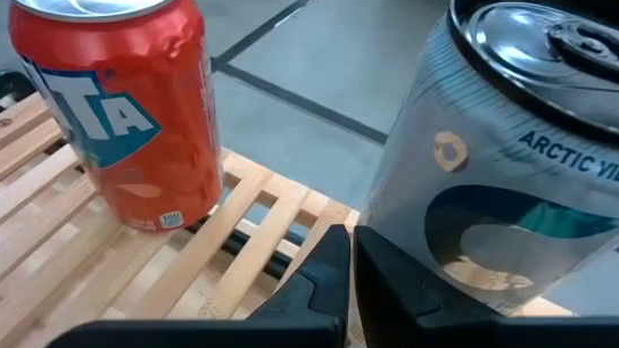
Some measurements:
In this photo, of the pale can seen at (542, 150) and the orange-red can seen at (121, 105), the one closer to the camera is the pale can.
In this photo, of pixel (424, 257) and pixel (274, 146), the one closer to the camera is pixel (424, 257).
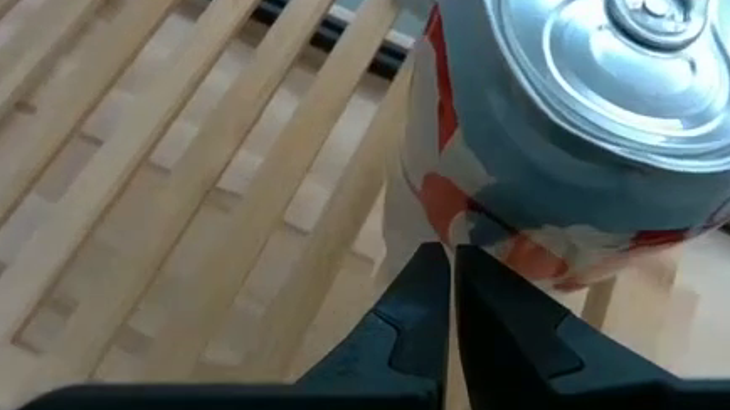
In this photo, of pixel (298, 224) and the silver-and-red can seen at (641, 66), the one closer to the camera is the silver-and-red can seen at (641, 66).
In this photo, of pixel (182, 227) and pixel (591, 153), the one closer to the camera is pixel (591, 153).
